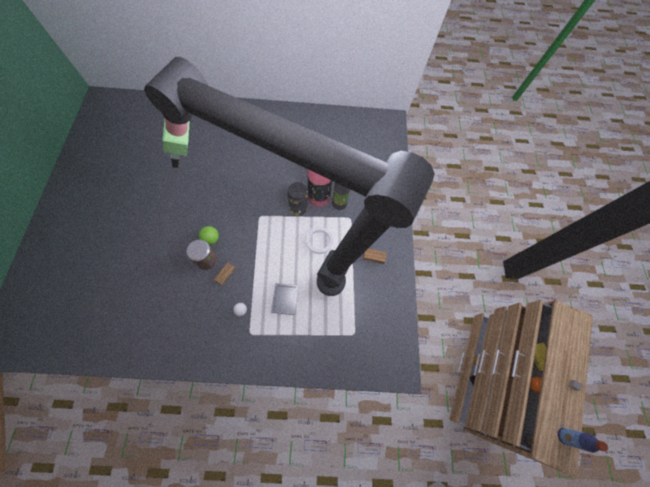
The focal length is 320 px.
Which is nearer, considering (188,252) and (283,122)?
(283,122)

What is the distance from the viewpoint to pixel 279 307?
3.527 ft

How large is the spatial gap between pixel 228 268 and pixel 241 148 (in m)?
0.525

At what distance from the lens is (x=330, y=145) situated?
487 millimetres

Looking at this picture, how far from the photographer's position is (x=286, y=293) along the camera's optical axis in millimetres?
1094

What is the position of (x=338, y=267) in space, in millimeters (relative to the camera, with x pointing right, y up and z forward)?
(36, -64, 838)

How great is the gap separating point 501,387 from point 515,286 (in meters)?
0.845

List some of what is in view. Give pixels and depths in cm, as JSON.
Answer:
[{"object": "can", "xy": [201, 254], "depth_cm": 101.9}, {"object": "jar", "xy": [297, 199], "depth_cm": 108.9}, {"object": "block", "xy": [374, 256], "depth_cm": 113.2}]

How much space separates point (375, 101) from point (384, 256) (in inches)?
28.38

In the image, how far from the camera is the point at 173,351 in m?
1.011

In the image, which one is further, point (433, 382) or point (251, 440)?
point (433, 382)

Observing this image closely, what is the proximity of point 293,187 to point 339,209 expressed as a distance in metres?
0.216

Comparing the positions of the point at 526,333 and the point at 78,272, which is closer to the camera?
the point at 78,272

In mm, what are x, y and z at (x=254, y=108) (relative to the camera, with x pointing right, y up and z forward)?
(-119, 229, 535)

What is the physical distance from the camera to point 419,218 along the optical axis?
2167mm

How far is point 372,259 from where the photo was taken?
44.48 inches

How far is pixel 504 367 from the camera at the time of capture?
1.429 meters

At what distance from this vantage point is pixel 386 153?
4.379ft
